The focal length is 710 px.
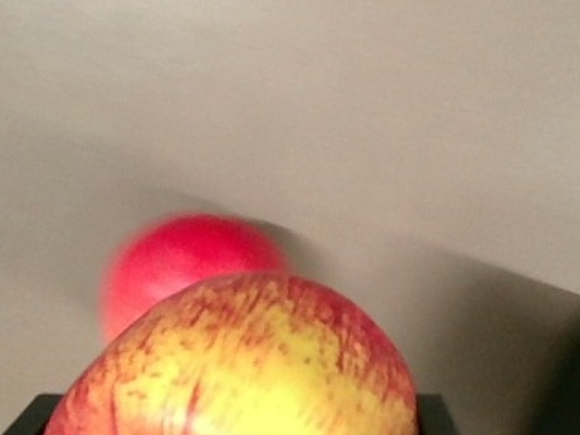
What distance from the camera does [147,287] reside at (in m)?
0.270

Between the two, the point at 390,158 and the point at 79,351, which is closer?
the point at 390,158

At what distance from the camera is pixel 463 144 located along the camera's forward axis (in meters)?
0.300

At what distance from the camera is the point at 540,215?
0.300m

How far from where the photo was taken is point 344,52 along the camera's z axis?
0.303 m

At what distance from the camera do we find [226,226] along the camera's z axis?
27.8cm

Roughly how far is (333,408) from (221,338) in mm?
22

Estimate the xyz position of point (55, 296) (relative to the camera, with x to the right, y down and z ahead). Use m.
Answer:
(-0.113, 0.038, 0.344)

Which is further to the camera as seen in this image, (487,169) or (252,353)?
(487,169)

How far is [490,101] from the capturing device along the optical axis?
29.6 cm

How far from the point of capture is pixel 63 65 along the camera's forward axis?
325mm

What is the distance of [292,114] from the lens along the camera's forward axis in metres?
0.311

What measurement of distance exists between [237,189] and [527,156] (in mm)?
126

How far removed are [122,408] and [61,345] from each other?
0.816 ft

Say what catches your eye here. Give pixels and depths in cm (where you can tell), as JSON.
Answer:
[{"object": "apple", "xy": [224, 424], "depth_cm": 10.9}, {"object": "red pomegranate", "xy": [188, 267]}]

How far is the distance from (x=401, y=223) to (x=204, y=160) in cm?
9.2

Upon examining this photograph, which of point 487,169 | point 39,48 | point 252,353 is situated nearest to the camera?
point 252,353

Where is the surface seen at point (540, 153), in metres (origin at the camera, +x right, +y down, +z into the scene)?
(0.104, -0.027, 0.295)
